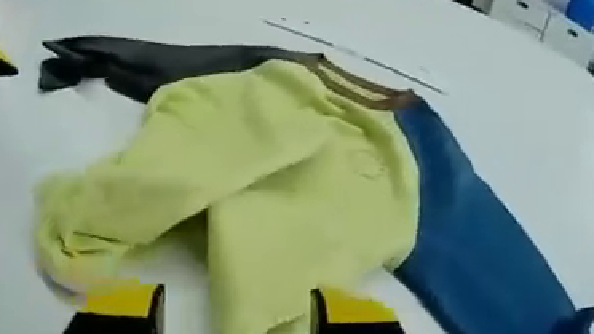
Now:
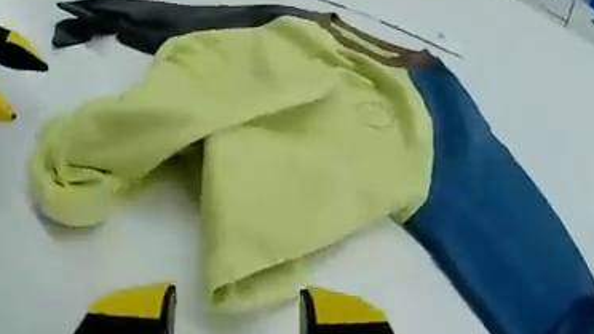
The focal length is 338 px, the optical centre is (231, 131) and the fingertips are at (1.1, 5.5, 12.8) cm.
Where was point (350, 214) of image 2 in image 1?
[345, 269]
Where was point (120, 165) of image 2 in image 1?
[127, 234]
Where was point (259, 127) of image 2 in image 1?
[259, 188]
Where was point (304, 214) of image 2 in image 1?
[305, 274]
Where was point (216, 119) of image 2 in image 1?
[219, 185]
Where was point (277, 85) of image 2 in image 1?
[273, 143]
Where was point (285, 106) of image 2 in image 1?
[282, 165]
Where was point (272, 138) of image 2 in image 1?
[271, 196]
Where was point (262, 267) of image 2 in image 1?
[268, 328]
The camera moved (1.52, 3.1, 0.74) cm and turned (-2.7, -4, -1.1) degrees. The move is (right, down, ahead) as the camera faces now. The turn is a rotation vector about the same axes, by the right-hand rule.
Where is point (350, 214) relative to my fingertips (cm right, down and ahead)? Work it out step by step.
In image 1: (345, 269)
Lens distortion: too large to triangulate
Estimated depth ≈ 18.7 cm
Right of the camera ≈ 7.1 cm
Down from the camera ≈ 4.9 cm
From the fingertips = (right, down, depth) - fingertips = (7.1, 4.9, 18.7) - (1.1, 5.5, 12.8) = (6.0, -0.6, 5.9) cm
Would the fingertips close on that exact spot? no
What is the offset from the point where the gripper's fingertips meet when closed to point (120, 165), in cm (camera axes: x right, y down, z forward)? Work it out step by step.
In image 1: (127, 234)
Lens distortion: too large to triangulate
Estimated depth ≈ 19.6 cm
Right of the camera ≈ -6.7 cm
Down from the camera ≈ 2.0 cm
From the fingertips = (right, down, depth) - fingertips = (-6.7, 2.0, 19.6) - (1.1, 5.5, 12.8) = (-7.8, -3.5, 6.8) cm
Would the fingertips close on that exact spot? no
